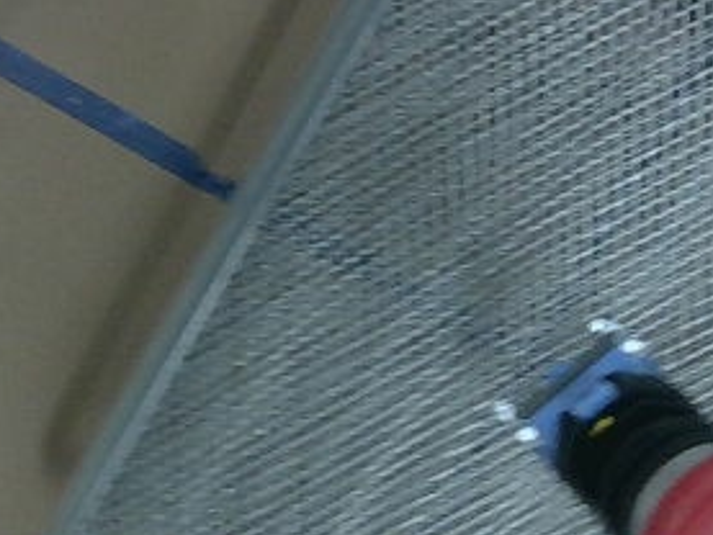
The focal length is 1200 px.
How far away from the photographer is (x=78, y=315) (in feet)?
1.275

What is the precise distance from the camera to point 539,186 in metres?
0.378

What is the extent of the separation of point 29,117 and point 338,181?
9.7 centimetres

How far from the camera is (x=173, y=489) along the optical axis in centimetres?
38.6

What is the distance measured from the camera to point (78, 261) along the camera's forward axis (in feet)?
1.264

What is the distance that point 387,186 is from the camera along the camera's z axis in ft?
1.235

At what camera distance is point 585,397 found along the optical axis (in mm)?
234

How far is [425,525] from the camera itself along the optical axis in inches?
15.44

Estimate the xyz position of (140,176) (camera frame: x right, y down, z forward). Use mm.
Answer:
(-69, -29, 383)

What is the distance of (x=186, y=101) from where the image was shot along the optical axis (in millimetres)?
381

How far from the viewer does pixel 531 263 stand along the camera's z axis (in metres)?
0.382

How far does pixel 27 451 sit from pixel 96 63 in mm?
129

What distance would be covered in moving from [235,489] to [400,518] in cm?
5.5

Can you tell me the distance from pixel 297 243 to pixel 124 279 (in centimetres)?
5.9

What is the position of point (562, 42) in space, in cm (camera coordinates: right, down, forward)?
(6.3, -6.9, 36.9)

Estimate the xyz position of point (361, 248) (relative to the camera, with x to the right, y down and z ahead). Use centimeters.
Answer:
(0.2, -0.6, 37.9)

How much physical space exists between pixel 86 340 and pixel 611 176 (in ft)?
0.580
